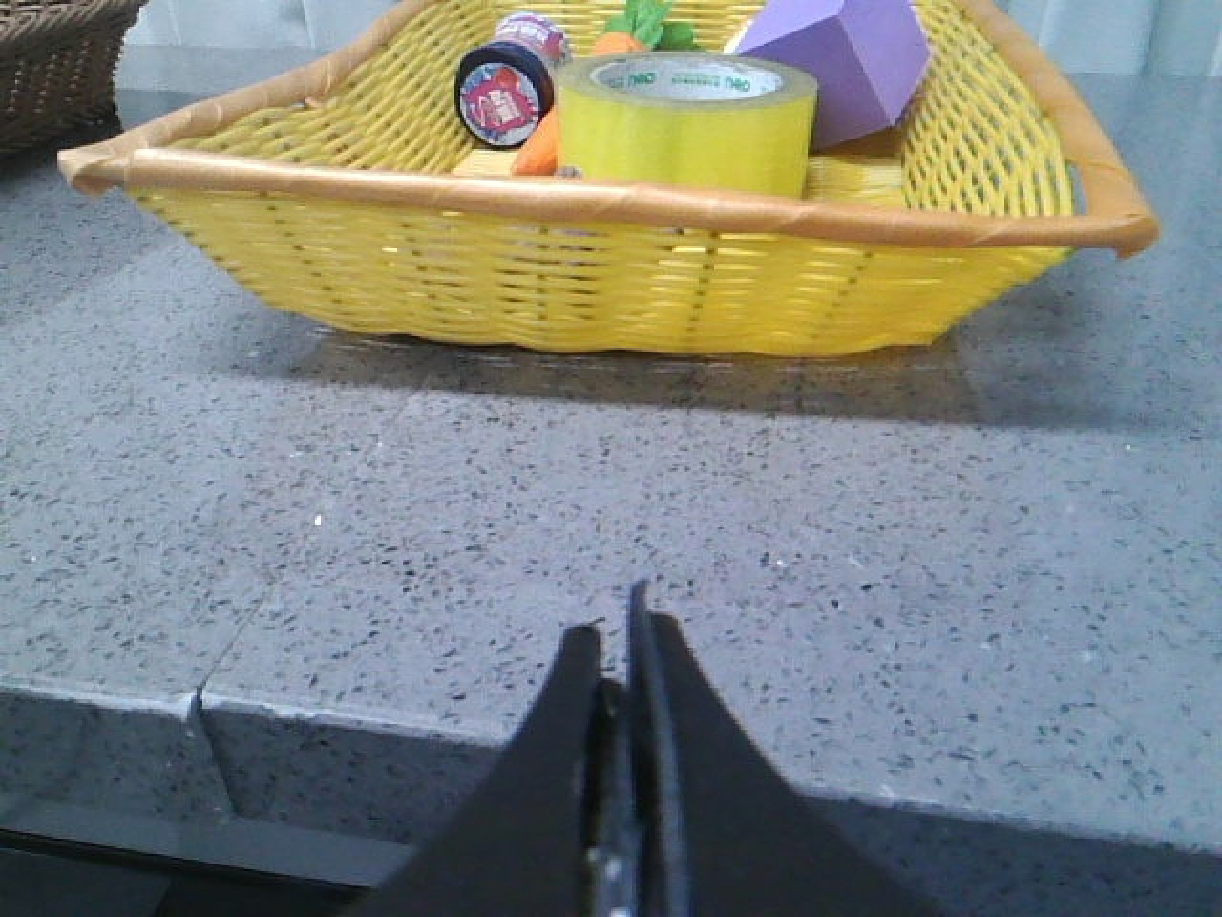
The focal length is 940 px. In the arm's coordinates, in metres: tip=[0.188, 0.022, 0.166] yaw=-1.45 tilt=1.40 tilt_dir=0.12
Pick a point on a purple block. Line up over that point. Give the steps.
Purple block: at (850, 54)
Where the gripper would land: below the image
Error right in the image ≈ 0.104 m
Error up in the image ≈ 0.352 m
Image right, in the arm's axes = (cos(yaw), sin(yaw)) = (cos(-1.45), sin(-1.45)) = (0.121, -0.993)
Image up, in the arm's axes = (-sin(yaw), cos(yaw)) = (0.993, 0.121)
Move = error right × image right + error up × image up = 0.104 × (0.121, -0.993) + 0.352 × (0.993, 0.121) = (0.362, -0.061) m
Goal = tip + move = (0.188, 0.022) + (0.362, -0.061) = (0.550, -0.039) m
Distance to move = √(0.362² + (-0.061)²) = 0.367 m
Lined up to begin with (within 0.02 m)? 0.367 ≥ 0.02, so no
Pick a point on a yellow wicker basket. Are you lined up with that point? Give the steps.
Yellow wicker basket: at (611, 268)
Where the gripper would land: below the image
Error right in the image ≈ -0.002 m
Error up in the image ≈ 0.168 m
Image right, in the arm's axes = (cos(yaw), sin(yaw)) = (cos(-1.45), sin(-1.45)) = (0.121, -0.993)
Image up, in the arm's axes = (-sin(yaw), cos(yaw)) = (0.993, 0.121)
Move = error right × image right + error up × image up = -0.002 × (0.121, -0.993) + 0.168 × (0.993, 0.121) = (0.167, 0.022) m
Goal = tip + move = (0.188, 0.022) + (0.167, 0.022) = (0.355, 0.044) m
Distance to move = √(0.167² + 0.022²) = 0.168 m
Lined up (within 0.02 m)? 0.168 ≥ 0.02, so no
